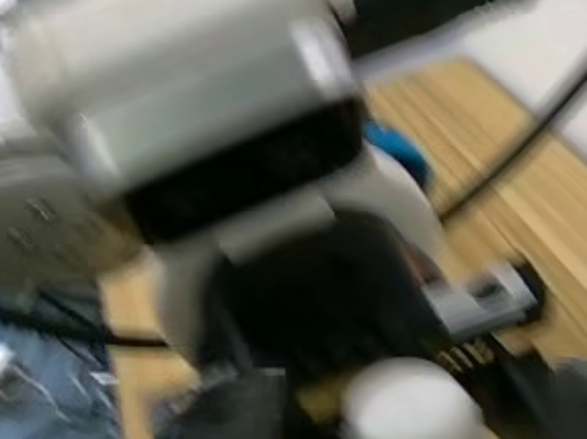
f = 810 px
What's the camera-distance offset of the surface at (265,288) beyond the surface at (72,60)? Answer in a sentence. From the camera, the surface at (265,288) is more distant than the surface at (72,60) by 1.1 inches.
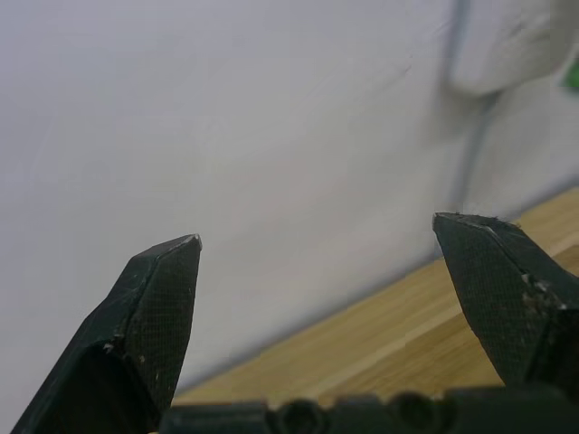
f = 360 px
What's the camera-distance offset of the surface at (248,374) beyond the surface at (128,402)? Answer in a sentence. From the camera, the surface at (248,374) is more distant than the surface at (128,402) by 9.5 inches.
